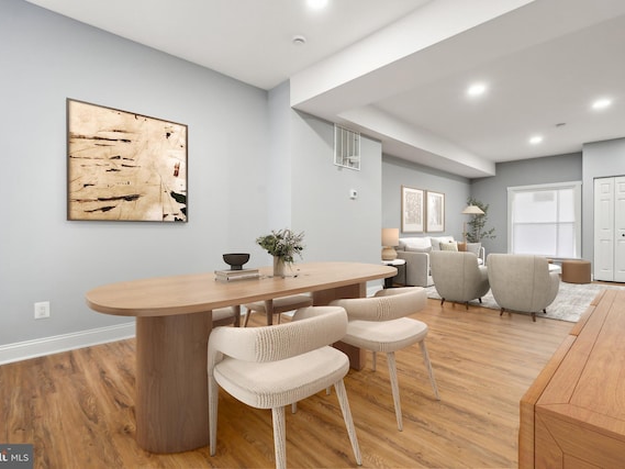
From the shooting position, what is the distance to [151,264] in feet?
10.2

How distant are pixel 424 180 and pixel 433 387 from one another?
601cm

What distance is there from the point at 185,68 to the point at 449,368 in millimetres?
3771

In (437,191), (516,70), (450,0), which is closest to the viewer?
(450,0)

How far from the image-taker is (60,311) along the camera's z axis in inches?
104

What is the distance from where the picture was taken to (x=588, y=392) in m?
0.69

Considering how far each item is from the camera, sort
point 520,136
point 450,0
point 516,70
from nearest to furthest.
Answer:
point 450,0 → point 516,70 → point 520,136

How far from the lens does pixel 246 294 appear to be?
149 cm

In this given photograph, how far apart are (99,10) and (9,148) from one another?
1328mm

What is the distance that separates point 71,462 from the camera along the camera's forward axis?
1.40 m

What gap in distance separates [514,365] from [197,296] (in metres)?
2.43

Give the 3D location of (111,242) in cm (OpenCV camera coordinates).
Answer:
(-185, 7, 287)

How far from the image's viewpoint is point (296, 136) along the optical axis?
3789 millimetres

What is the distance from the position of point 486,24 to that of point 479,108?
267cm

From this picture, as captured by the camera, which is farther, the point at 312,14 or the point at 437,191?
the point at 437,191

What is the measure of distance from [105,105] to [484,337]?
4142 millimetres

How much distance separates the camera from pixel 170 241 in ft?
10.6

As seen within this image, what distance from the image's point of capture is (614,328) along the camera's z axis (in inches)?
44.3

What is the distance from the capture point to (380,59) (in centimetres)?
286

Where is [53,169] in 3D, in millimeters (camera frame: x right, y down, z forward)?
(-2131, -533, 2562)

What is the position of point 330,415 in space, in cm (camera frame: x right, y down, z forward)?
(10, 102, 178)

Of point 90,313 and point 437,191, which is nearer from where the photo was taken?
point 90,313

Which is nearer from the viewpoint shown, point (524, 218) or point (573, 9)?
point (573, 9)
